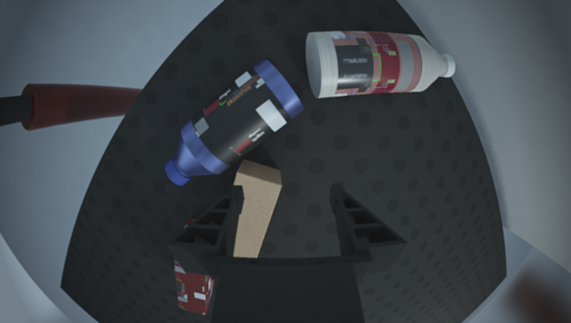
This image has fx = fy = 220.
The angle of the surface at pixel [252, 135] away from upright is 49°.
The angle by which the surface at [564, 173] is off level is 90°.
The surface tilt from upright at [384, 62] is 79°.
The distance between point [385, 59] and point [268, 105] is 11.7 cm.
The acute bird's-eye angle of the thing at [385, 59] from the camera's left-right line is 8°.
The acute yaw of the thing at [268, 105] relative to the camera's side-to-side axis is 37°.
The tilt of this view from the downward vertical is 14°.
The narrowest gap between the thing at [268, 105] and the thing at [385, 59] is 1.9 cm.
